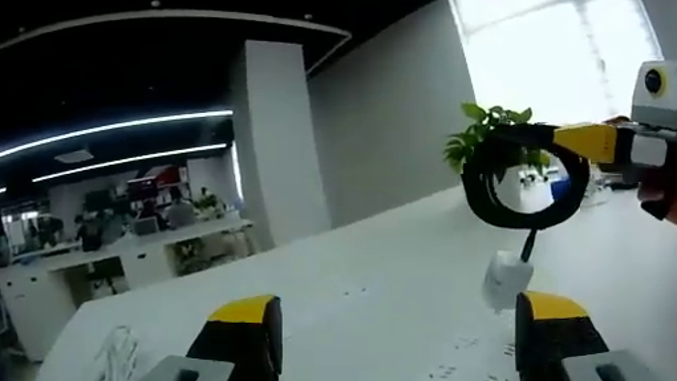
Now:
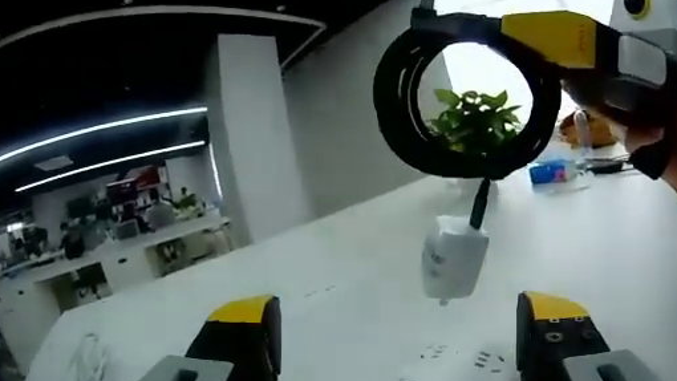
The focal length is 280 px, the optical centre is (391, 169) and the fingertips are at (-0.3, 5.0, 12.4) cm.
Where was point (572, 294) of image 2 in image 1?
[572, 293]
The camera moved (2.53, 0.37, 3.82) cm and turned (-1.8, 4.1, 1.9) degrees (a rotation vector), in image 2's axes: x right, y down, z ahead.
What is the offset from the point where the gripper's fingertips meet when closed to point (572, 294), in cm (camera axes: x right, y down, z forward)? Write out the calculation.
In image 1: (572, 293)
Lens distortion: too large to triangulate
Depth ~ 24.6 cm
Right of the camera ~ 20.7 cm
Down from the camera ~ 14.2 cm
From the fingertips = (right, down, depth) - fingertips = (20.7, 14.2, 24.6) - (-0.3, 5.0, 12.4) = (21.0, 9.2, 12.2) cm
Would the fingertips close on that exact spot? no
